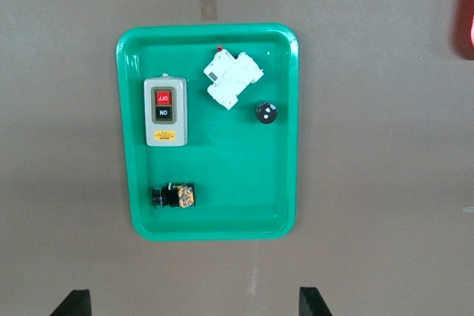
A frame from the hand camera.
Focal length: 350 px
Q: Is the green tray at pixel [239, 161] higher or lower than the gripper's aim point in the wrist camera, and by what distance? Tell me briefly.
A: 2.6 centimeters up in the tool frame.
Q: Tell me the sideways offset of the green tray at pixel [239, 161] relative to the end effector. Tell me briefly.
A: I'd say 4.2 centimeters to the right.
Q: remaining TCP advance to the green tray at pixel [239, 161]? Tell me briefly.
A: 41.1 centimeters along the approach axis.
